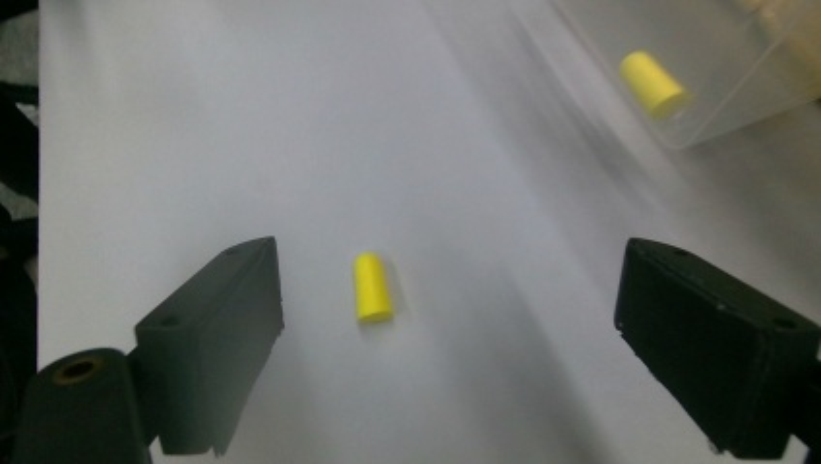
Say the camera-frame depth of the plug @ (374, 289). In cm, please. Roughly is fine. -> It's about 15 cm away.
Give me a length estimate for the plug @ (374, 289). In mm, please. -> That's around 25 mm.
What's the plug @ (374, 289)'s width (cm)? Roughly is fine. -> roughly 1 cm
